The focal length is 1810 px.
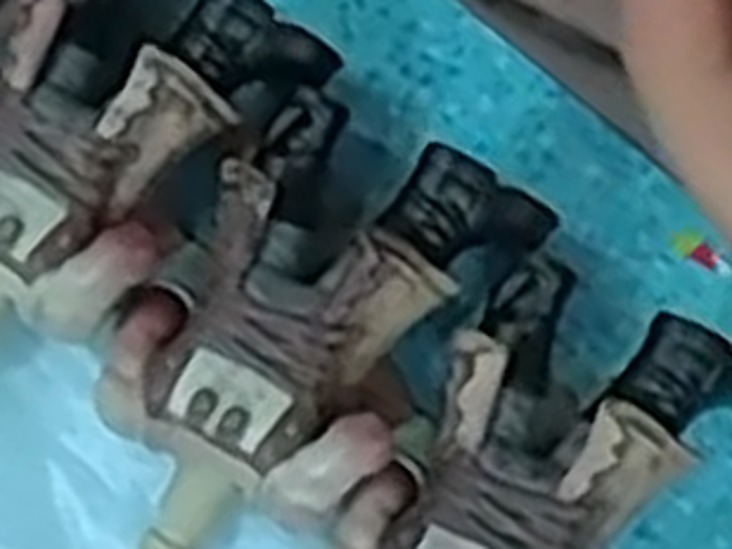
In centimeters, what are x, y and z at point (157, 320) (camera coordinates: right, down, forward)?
(-2.5, 0.5, 21.6)

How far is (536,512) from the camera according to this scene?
20.4cm

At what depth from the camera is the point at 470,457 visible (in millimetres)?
208

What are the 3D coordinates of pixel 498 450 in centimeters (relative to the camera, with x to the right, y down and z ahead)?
(1.5, 2.0, 20.8)

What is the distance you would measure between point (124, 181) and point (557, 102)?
0.195 feet

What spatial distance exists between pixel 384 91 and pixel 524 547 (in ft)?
0.21

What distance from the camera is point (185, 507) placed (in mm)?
216

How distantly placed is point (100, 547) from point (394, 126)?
65mm

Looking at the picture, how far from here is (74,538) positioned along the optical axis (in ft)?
0.73

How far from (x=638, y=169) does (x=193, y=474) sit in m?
0.07

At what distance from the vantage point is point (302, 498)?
20.6 centimetres

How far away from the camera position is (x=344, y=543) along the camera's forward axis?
0.21 m

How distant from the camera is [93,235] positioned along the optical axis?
210 millimetres

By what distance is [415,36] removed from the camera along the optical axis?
0.24 metres

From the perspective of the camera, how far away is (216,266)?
214mm

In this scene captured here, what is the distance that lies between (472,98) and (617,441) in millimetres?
55

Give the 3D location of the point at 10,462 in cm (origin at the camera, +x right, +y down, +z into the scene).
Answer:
(-4.4, 2.3, 22.5)
